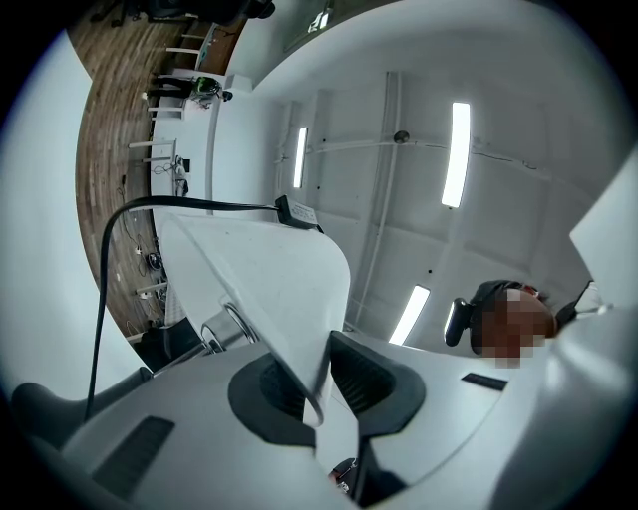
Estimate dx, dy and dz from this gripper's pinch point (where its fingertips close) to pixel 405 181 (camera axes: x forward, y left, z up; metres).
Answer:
(2.051, -1.366, 1.283)

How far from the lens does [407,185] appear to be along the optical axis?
2157mm

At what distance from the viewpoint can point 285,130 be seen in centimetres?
323.0

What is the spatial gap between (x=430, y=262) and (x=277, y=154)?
171.06 inches

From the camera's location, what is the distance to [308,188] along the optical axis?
10.855 feet

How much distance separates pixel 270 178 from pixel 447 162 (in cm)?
398.4

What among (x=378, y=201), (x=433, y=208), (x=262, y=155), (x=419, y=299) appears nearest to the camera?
(x=419, y=299)

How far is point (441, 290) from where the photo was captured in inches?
83.47

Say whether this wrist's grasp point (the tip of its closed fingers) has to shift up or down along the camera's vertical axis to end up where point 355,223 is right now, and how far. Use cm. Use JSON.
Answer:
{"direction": "up", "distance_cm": 68.0}

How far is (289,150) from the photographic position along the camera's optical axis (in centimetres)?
332.3

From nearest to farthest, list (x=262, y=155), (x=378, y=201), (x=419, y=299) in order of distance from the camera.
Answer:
(x=419, y=299), (x=378, y=201), (x=262, y=155)

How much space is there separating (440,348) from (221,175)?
19.945 ft

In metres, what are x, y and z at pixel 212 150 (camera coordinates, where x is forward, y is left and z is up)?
(2.615, 2.545, 2.449)

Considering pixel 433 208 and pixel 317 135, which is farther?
pixel 317 135

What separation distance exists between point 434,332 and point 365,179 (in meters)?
3.147

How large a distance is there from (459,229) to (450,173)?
107.9 cm

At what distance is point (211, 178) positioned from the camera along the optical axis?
2884 mm

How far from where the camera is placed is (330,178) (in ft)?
9.953

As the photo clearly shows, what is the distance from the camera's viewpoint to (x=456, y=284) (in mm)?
1948

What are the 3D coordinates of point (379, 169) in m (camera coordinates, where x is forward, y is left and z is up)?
(2.319, -0.993, 1.501)

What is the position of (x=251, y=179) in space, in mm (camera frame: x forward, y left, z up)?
(3457, 1832, 1981)

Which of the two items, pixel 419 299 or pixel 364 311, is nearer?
pixel 419 299

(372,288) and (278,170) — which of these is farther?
(278,170)

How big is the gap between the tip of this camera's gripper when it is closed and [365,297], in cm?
322.1

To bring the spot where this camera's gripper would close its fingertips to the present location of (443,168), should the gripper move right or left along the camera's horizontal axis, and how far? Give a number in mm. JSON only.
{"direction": "right", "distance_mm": 1826}

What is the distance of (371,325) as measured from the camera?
3.072 metres

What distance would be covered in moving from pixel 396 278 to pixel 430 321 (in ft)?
3.457
